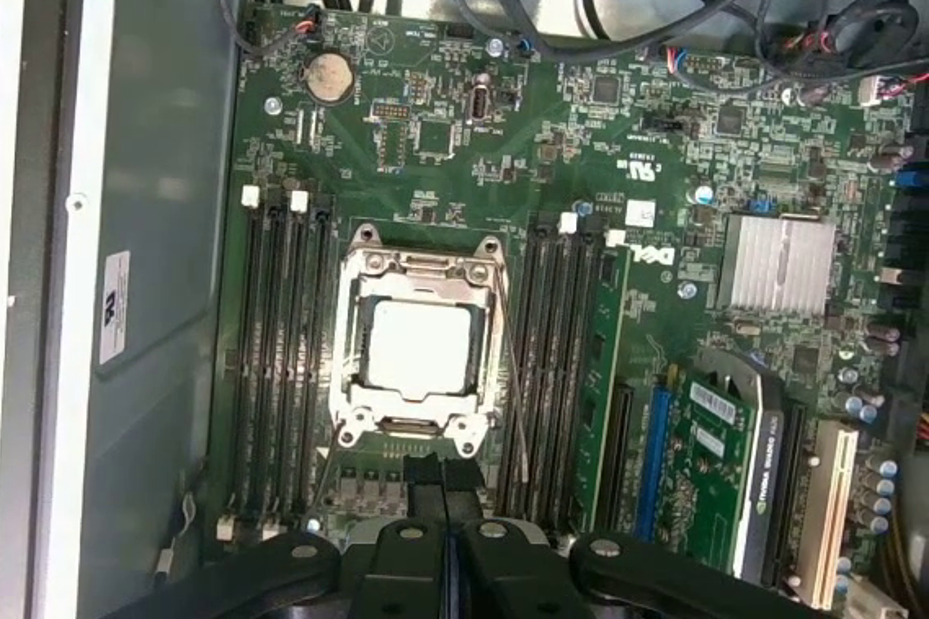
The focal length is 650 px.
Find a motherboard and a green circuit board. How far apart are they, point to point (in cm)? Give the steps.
Motherboard: pixel (586, 283), depth ~ 29.4 cm
Green circuit board: pixel (608, 141), depth ~ 29.3 cm
Offset in the image plane ~ 6.5 cm
Depth offset = 29.4 - 29.3 = 0.1 cm
Distance = sqrt(offset in the image plane**2 + depth offset**2) = sqrt(6.5**2 + 0.1**2) = 6.5 cm
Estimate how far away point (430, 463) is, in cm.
15.2
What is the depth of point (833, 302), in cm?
30.1
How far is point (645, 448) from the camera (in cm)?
30.5
